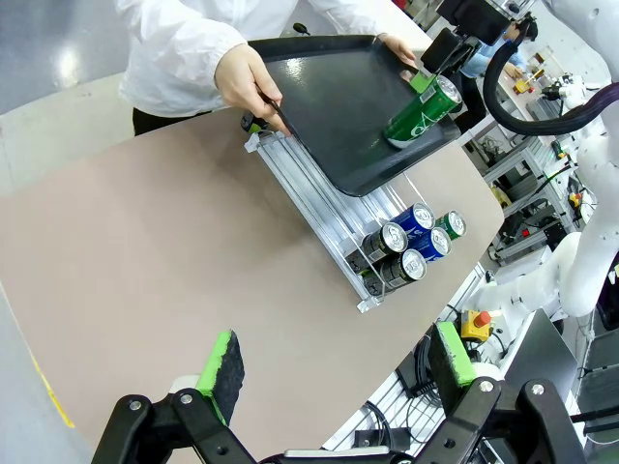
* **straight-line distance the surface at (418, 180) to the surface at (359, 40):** 385 millimetres
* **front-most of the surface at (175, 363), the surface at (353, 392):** the surface at (175, 363)
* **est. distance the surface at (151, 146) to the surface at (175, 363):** 360 millimetres
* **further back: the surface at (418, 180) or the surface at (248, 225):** the surface at (418, 180)
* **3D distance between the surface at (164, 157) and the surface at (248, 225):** 188 millimetres
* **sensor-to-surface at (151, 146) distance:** 549 millimetres
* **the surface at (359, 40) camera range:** 618 millimetres
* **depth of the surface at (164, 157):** 554 millimetres
